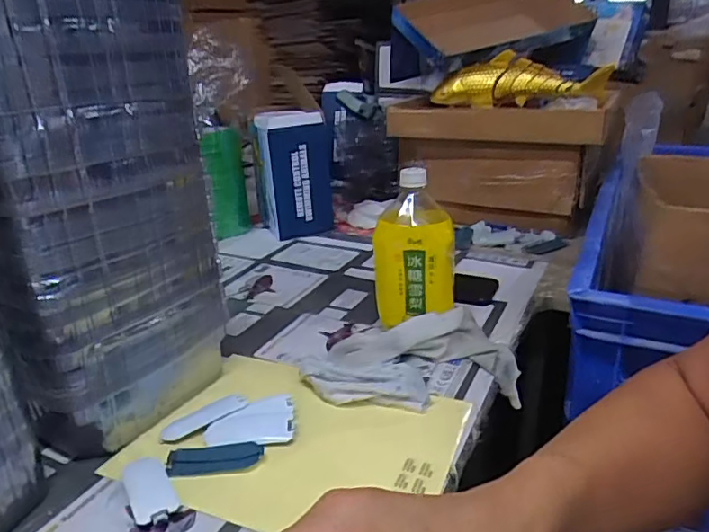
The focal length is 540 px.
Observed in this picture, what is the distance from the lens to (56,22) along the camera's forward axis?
382 mm

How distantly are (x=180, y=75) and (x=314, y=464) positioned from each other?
367 millimetres

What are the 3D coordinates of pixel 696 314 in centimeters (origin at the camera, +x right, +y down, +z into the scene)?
(32.8, 4.6, 52.0)

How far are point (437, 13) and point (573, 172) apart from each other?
43.3cm

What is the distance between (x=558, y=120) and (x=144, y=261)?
0.70 m

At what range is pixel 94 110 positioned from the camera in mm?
417

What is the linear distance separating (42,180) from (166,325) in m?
0.18

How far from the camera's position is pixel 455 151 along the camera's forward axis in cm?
100.8

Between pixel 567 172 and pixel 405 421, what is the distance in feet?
2.01

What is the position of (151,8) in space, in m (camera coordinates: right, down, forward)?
(-0.167, -0.212, 0.447)

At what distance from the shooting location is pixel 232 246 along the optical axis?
101.4 centimetres

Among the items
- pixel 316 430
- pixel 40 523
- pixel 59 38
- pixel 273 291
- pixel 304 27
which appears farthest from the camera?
pixel 304 27

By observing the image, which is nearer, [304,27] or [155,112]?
[155,112]

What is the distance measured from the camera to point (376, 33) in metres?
1.41

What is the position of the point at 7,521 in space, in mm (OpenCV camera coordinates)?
(-270, 200, 423)

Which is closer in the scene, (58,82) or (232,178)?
(58,82)

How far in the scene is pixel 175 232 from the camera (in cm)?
50.4

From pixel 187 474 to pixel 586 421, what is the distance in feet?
1.08

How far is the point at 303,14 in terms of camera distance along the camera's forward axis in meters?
1.21

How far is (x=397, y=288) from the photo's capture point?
65.2 cm

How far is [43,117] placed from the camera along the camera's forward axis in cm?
38.9

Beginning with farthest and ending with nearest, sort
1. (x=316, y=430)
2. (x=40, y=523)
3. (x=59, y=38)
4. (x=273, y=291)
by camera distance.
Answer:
(x=273, y=291) → (x=316, y=430) → (x=40, y=523) → (x=59, y=38)

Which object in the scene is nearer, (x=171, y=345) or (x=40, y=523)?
(x=40, y=523)
